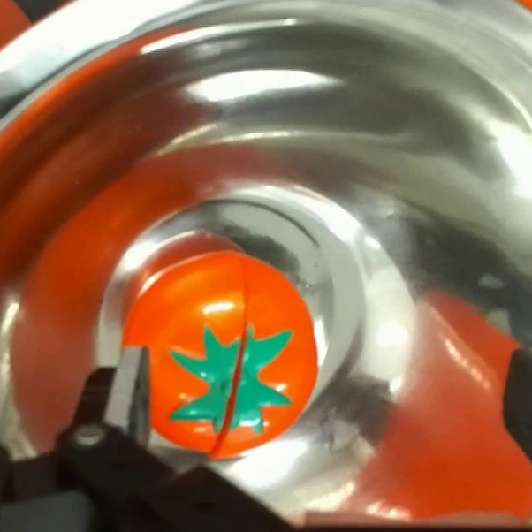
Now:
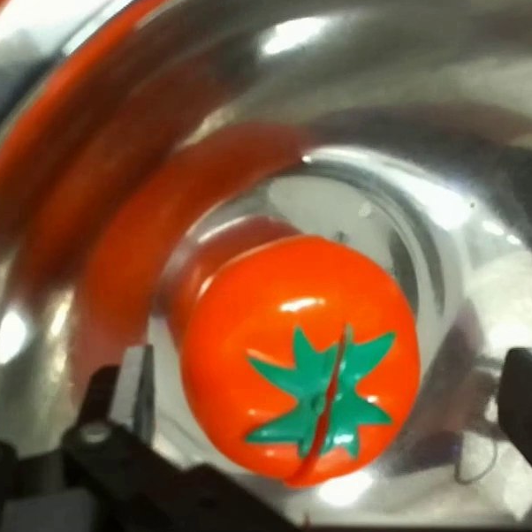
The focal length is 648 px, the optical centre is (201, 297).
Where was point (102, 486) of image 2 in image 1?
on the gripper
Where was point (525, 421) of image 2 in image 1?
on the gripper
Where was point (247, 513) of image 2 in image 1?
on the gripper
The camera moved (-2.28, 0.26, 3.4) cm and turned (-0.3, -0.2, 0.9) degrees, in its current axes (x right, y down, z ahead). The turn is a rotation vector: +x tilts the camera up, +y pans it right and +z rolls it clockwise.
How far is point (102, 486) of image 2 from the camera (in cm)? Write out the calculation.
Match in image 1: it moves with the camera, so can't triangulate
Estimated depth ≈ 10.4 cm
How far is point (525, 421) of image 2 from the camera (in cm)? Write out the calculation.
Match in image 1: it moves with the camera, so can't triangulate
Estimated depth ≈ 15.1 cm
